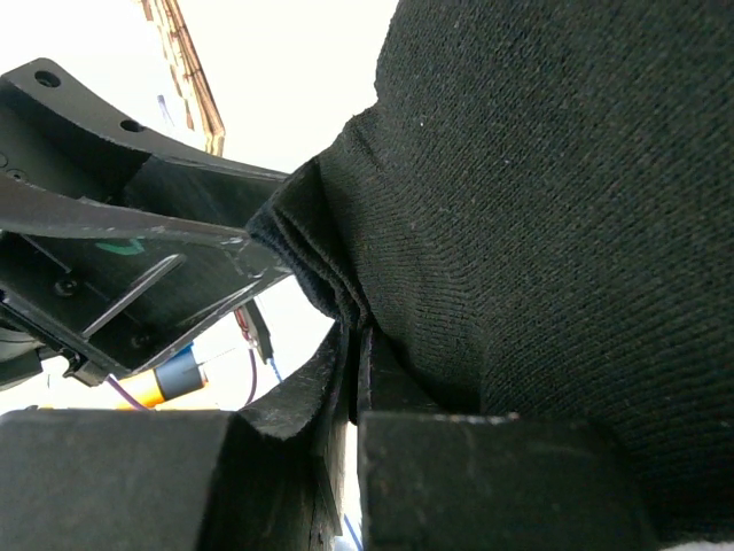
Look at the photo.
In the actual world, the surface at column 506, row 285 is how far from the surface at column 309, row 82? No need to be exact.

4 inches.

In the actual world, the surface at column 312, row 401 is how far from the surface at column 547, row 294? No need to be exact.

2 inches.

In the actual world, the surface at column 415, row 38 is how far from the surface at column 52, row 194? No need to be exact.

5 inches.

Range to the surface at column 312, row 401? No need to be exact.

3 inches.

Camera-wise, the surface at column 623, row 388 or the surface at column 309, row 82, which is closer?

The surface at column 623, row 388.

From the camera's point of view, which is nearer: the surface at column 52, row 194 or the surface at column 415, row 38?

The surface at column 415, row 38.

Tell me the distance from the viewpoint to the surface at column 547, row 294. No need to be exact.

3 inches.

